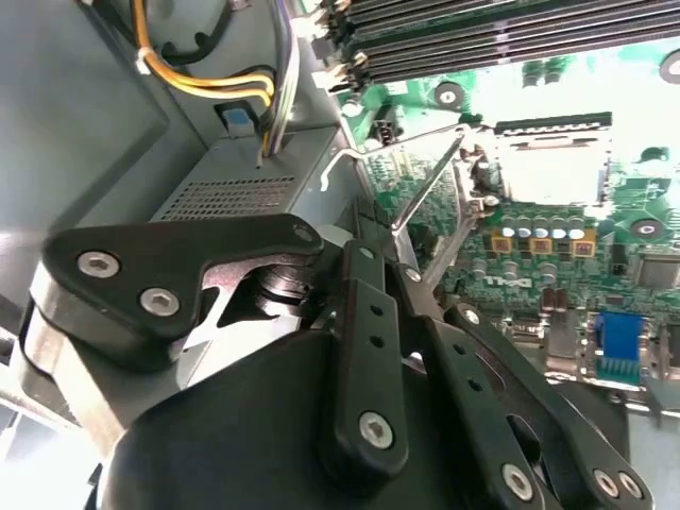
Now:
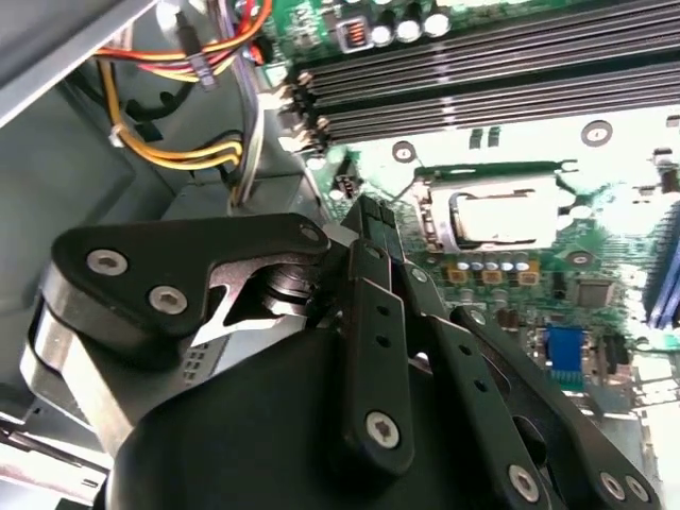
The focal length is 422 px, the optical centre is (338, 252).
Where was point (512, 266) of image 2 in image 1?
[565, 233]
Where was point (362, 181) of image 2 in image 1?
[402, 130]
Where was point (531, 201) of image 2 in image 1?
[590, 154]
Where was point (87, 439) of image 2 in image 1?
hidden
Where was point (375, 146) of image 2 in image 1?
[417, 86]
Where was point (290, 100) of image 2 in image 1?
[326, 27]
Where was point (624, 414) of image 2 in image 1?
out of view
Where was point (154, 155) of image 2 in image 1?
[181, 82]
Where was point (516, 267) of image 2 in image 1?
[570, 234]
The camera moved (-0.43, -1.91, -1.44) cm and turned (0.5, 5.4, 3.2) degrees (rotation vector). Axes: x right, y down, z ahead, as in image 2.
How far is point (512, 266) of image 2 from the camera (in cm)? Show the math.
Same point in image 1: (565, 233)
Lens distortion: small
With the camera's turn undone = (565, 233) rotated by (-0.5, -5.4, -3.2) degrees = (515, 226)
Disparity in y = 226 - 266 = -40 px
Pixels from centre = 226 - 252 = -26 px
Depth = (focal length * move down - pixels from centre * move ahead) / disparity = (422 * (-1.91) - (-26) * (-1.44)) / (-40) = (-806.02 - 37.44) / (-40) = -843.46 / (-40) = 21.1 cm
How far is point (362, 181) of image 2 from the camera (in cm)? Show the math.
Same point in image 1: (402, 130)
Lens distortion: small
With the camera's turn undone = (402, 130) rotated by (-0.5, -5.4, -3.2) degrees = (355, 133)
Disparity in y = 133 - 181 = -48 px
Pixels from centre = 133 - 252 = -119 px
Depth = (focal length * move down - pixels from centre * move ahead) / disparity = (422 * (-1.91) - (-119) * (-1.44)) / (-48) = (-806.02 - 171.36) / (-48) = -977.38 / (-48) = 20.4 cm
